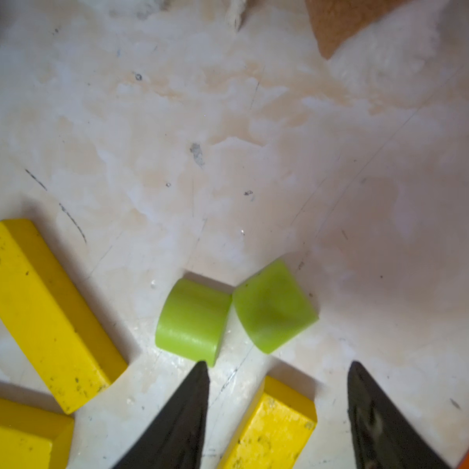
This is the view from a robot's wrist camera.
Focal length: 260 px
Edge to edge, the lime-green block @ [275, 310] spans 32 mm.
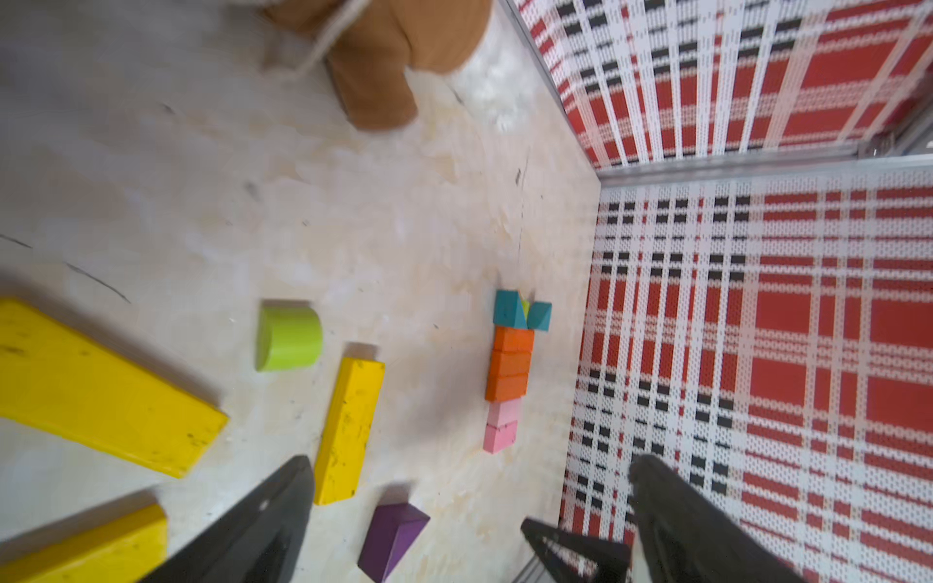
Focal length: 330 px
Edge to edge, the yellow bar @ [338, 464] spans 31 mm.
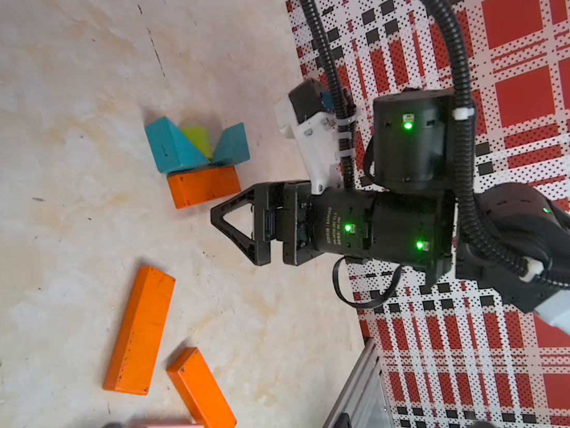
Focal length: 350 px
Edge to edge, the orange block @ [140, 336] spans 30 mm.
